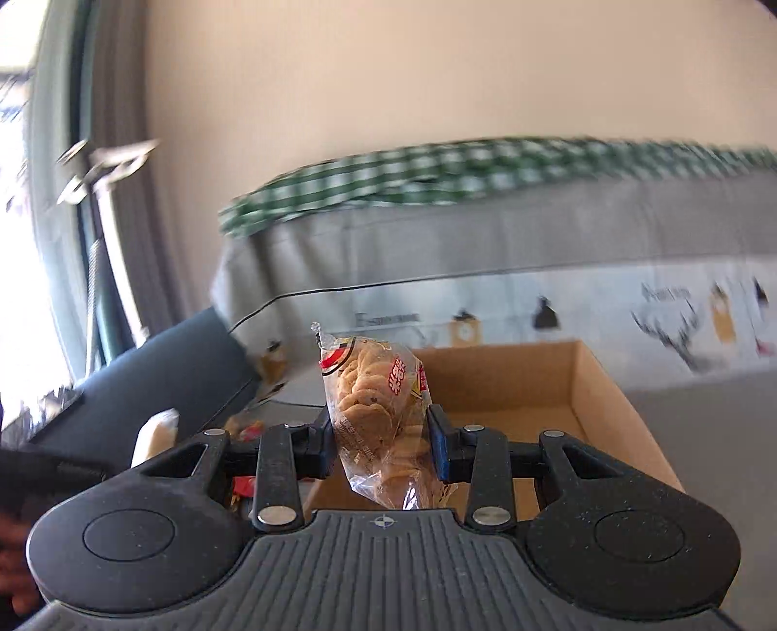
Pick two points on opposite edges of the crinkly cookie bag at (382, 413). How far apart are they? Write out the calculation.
Real size ≈ 3.6 cm
Opposite edges: (331, 423), (429, 405)
Apparent size = √((429 - 331)² + (423 - 405)²) = 100 px
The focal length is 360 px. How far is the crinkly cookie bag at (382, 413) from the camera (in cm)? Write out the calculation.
Depth = focal length · real size / apparent size = 360 · 3.6 / 100 = 13.0 cm
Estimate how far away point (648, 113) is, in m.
0.63
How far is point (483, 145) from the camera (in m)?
0.69
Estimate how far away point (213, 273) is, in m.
1.04
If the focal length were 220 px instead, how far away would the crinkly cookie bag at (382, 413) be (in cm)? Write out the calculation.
Depth = focal length · real size / apparent size = 220 · 3.6 / 100 = 7.9 cm
